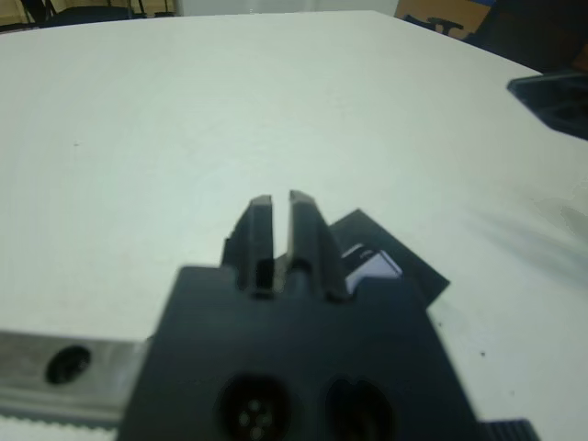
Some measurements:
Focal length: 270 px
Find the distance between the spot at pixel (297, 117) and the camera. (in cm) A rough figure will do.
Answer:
The image puts the spot at pixel (297, 117) at a depth of 26 cm.
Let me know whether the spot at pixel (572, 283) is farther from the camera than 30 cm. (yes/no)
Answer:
no
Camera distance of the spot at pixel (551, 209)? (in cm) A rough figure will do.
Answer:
The spot at pixel (551, 209) lies at roughly 20 cm from the camera.
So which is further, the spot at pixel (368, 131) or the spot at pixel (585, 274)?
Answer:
Of the spot at pixel (368, 131) and the spot at pixel (585, 274), the more remote from the camera is the spot at pixel (368, 131).
